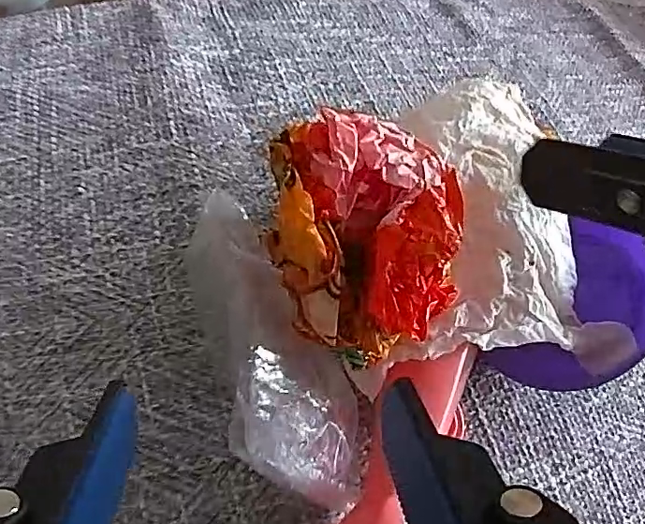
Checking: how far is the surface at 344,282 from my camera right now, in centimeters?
14.2 cm.
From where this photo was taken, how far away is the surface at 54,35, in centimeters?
25.4 cm.
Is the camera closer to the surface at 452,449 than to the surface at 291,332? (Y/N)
Y.
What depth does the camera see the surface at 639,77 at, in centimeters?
33.1 cm.
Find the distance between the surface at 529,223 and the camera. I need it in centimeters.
16.9 cm.
